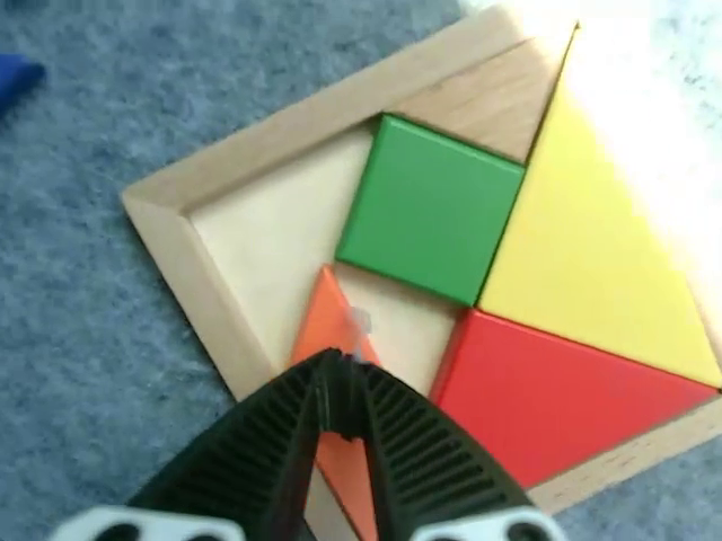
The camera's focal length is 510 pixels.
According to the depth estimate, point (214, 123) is 0.121 metres from the camera.
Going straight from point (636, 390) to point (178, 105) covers 0.131 metres.
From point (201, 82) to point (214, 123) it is 0.010 metres.
